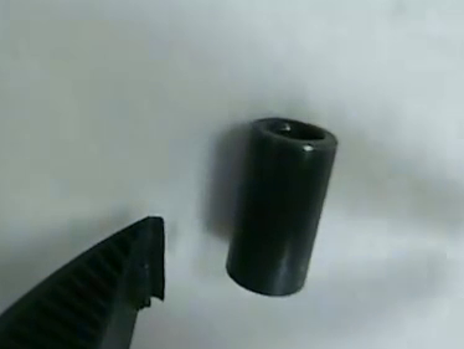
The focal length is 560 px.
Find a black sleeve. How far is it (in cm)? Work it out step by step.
Location: (282, 208)
Edges: (262, 294), (296, 120)
Apparent size = sqrt((296 - 262)**2 + (294 - 120)**2) = 177 px
Real size ~ 3.6 cm
Distance = focal length * real size / apparent size = 560 * 3.6 / 177 = 11.4 cm
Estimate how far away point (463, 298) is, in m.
0.129
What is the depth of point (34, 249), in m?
0.131
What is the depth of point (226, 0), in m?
0.110
